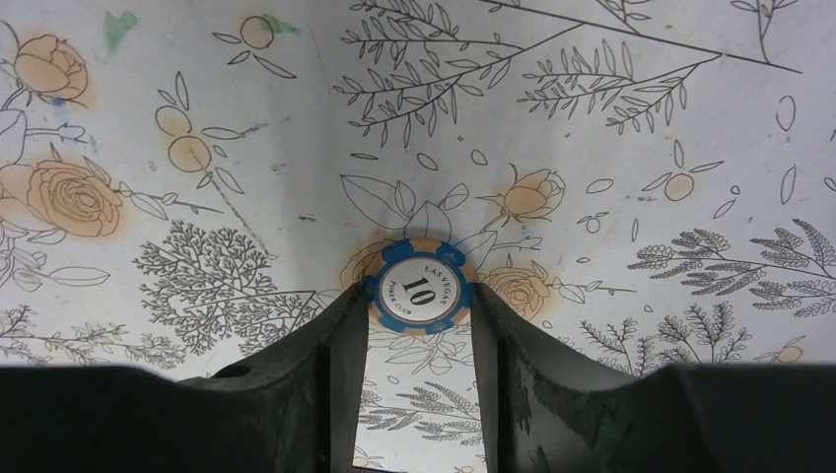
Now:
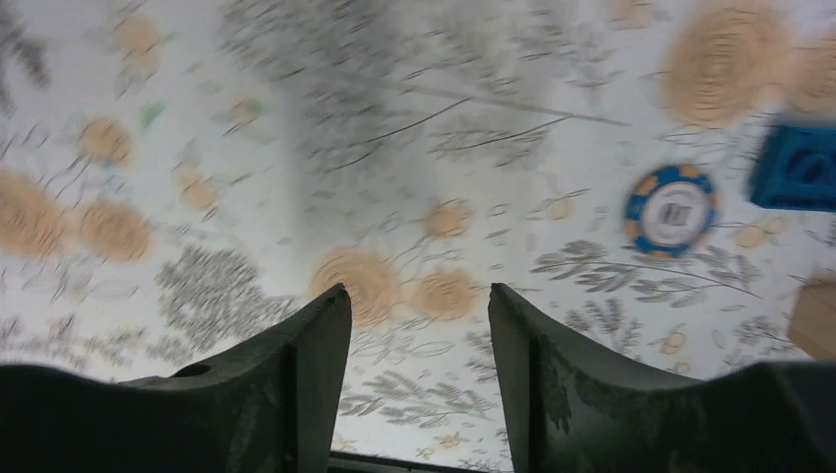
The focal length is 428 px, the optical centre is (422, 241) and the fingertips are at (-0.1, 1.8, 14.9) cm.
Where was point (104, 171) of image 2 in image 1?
[55, 113]
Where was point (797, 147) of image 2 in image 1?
out of view
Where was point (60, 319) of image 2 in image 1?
[10, 310]
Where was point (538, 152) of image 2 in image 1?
[667, 107]
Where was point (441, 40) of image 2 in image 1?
out of view
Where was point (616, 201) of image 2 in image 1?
[755, 180]
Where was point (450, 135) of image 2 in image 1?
[549, 77]
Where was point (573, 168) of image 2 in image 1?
[709, 131]
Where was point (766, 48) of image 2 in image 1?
out of view
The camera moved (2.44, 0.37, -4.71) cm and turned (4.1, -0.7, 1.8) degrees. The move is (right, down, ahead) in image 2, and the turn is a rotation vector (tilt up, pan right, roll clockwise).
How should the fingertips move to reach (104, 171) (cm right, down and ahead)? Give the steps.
In image 1: (55, 113)
Lens distortion: small
With the camera's turn undone = (55, 113) rotated by (-4.1, 0.7, -1.8) degrees = (67, 158)
Parallax in x = 67 - 104 = -37 px
Pixels from centre = 67 - 422 = -355 px
Depth = (focal length · move right - pixels from centre · move ahead) / parallax = (428 · 2.44 - (-355) · (-4.71)) / (-37) = (1044.32 - 1672.05) / (-37) = -627.73 / (-37) = 17.0 cm
Right of the camera ≈ -12.8 cm
Down from the camera ≈ -2.8 cm
From the fingertips = (right, down, depth) - fingertips = (-12.8, -2.8, 17.0) - (-0.1, 1.8, 14.9) = (-12.7, -4.6, 2.1) cm
If I closed now, would that point be between the fingertips? no
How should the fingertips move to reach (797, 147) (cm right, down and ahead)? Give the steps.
In image 1: out of view, so can't triangulate
Depth ≈ 16.1 cm
Right of the camera ≈ 14.3 cm
Down from the camera ≈ -3.6 cm
From the fingertips = (right, down, depth) - fingertips = (14.3, -3.6, 16.1) - (-0.1, 1.8, 14.9) = (14.4, -5.4, 1.2) cm
If I closed now, would that point be between the fingertips? no
